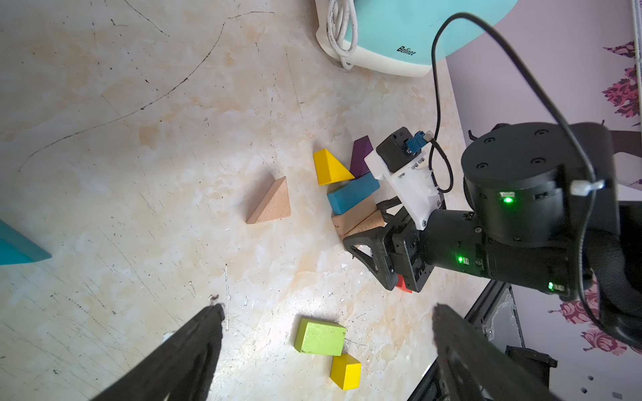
> If the gripper were moved to the right, would it end up farther from the light blue block near (357, 189)? Answer in JSON.
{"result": false}
> If the robot moves its gripper to the right, does the gripper move away from the purple block near (362, 148)? Answer in JSON.
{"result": false}
